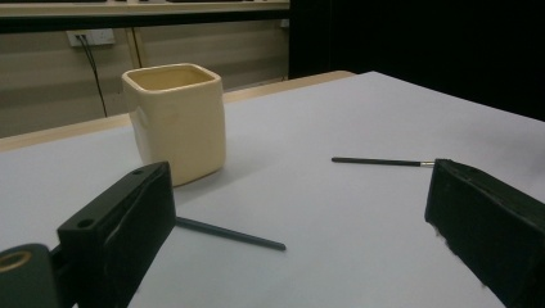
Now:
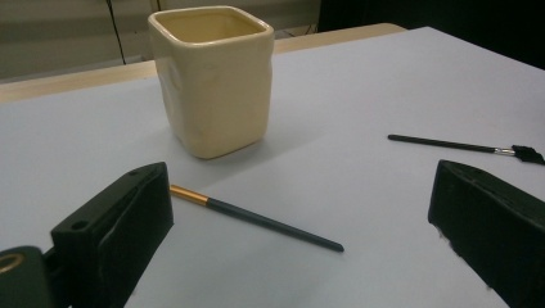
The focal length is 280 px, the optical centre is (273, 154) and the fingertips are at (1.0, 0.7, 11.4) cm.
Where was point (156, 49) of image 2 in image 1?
[128, 100]
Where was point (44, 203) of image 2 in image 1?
[29, 231]
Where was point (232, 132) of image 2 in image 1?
[193, 162]
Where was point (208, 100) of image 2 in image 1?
[171, 135]
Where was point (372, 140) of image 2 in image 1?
[318, 163]
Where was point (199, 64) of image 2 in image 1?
[161, 107]
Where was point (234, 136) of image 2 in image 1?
[196, 165]
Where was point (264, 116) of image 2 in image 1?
[221, 147]
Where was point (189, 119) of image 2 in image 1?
[156, 152]
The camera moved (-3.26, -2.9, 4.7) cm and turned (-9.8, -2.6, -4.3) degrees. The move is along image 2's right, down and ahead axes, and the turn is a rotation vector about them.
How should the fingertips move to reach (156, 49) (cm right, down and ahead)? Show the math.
In image 1: (128, 100)
Lens distortion: small
Without the rotation = (128, 100) rotated by (9.8, 2.6, 4.3) degrees = (143, 39)
Shift in x = 143 - 156 = -13 px
Pixels from centre = 143 - 273 = -130 px
Depth = (focal length · move right - pixels from centre · move ahead) / shift = (280 · (-3.26) - (-130) · 4.7) / (-13) = (-912.8 - (-611)) / (-13) = -301.8 / (-13) = 23.2 cm
Right of the camera = (x - centre x) · depth / focal length = (156 - 273) · 23.2 / 280 = -9.7 cm
Down from the camera = (y - centre y) · depth / focal length = (49 - 154) · 23.2 / 280 = -8.7 cm
Offset = (right, down, depth) - fingertips = (-9.7, -8.7, 23.2) - (1.0, 0.7, 11.4) = (-10.7, -9.4, 11.8) cm
Between the fingers? no
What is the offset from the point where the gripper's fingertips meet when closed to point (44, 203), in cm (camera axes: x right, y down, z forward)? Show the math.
In image 1: (29, 231)
Lens distortion: small
Without the rotation = (29, 231) rotated by (9.8, 2.6, 4.3) degrees = (53, 163)
Shift in y = 163 - 203 = -40 px
Pixels from centre = 163 - 154 = 9 px
Depth = (focal length · move down - pixels from centre · move ahead) / shift = (280 · (-2.9) - 9 · 4.7) / (-40) = (-812 - 42.3) / (-40) = -854.3 / (-40) = 21.4 cm
Right of the camera ≈ -17.7 cm
Down from the camera ≈ 3.8 cm
Offset = (right, down, depth) - fingertips = (-17.7, 3.8, 21.4) - (1.0, 0.7, 11.4) = (-18.7, 3.1, 10.0) cm
Between the fingers? no
